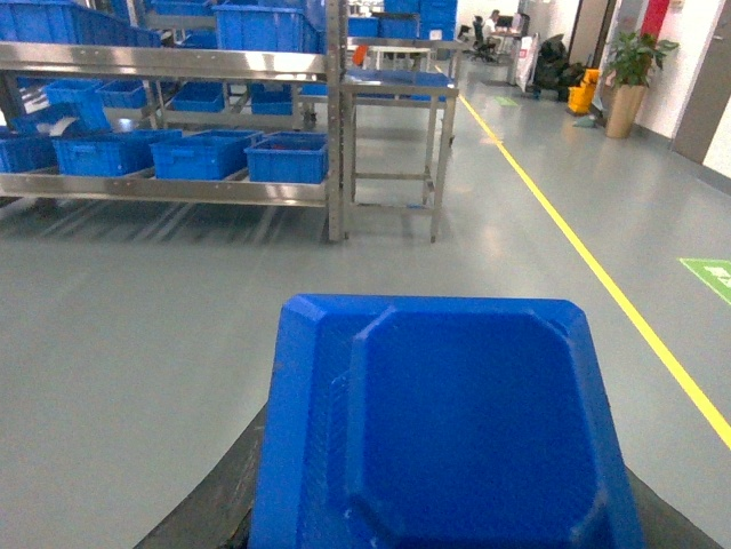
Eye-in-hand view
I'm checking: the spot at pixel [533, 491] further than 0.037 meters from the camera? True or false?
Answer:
True.
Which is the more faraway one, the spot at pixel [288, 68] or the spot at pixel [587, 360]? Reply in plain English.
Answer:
It's the spot at pixel [288, 68].
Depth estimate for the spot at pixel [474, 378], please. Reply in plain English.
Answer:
It's about 0.064 meters away.
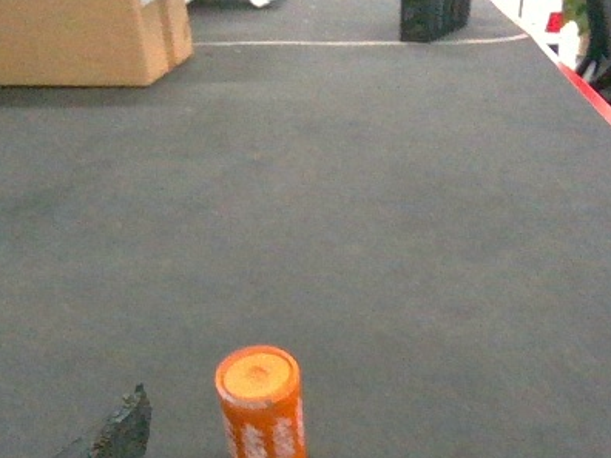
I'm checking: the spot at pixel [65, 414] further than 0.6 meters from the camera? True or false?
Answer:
False.
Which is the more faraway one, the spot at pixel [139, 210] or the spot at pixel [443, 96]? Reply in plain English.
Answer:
It's the spot at pixel [443, 96].
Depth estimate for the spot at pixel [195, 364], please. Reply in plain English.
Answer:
It's about 0.469 meters away.
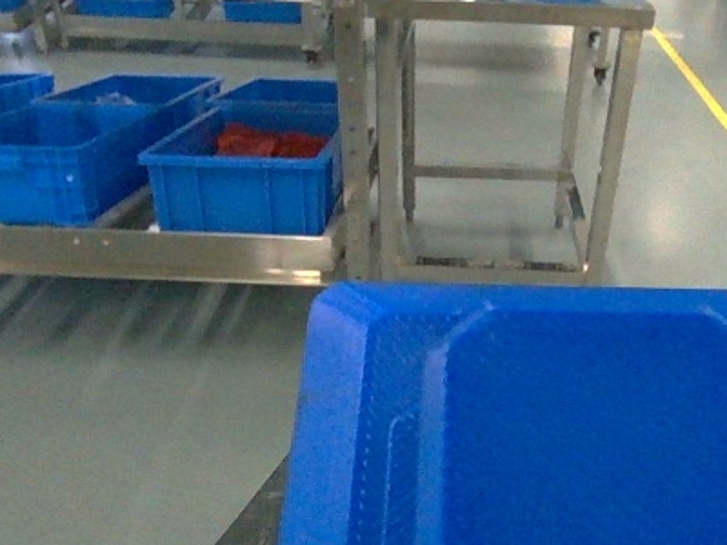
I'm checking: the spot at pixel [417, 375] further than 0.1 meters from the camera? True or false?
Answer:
False.
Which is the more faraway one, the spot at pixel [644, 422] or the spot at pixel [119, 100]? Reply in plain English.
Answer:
It's the spot at pixel [119, 100].
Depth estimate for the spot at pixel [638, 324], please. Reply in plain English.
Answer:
It's about 0.065 meters away.
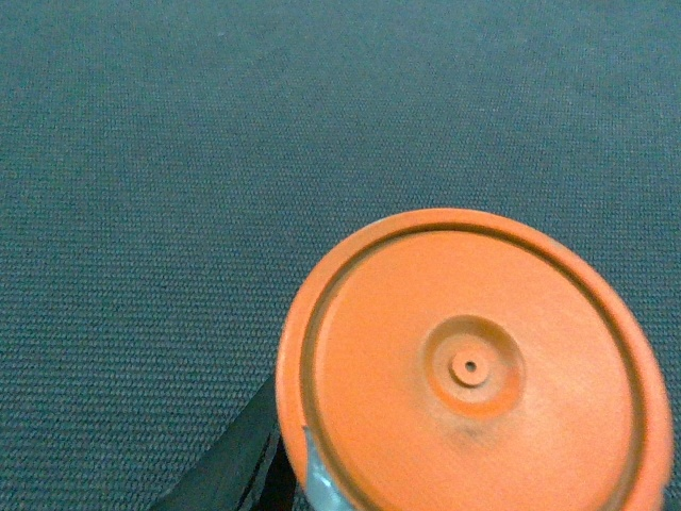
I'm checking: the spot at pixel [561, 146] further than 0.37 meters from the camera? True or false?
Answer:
False.
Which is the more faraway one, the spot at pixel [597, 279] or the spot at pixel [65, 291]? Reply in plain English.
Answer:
It's the spot at pixel [65, 291].
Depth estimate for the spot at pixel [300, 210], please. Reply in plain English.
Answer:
It's about 0.166 meters away.
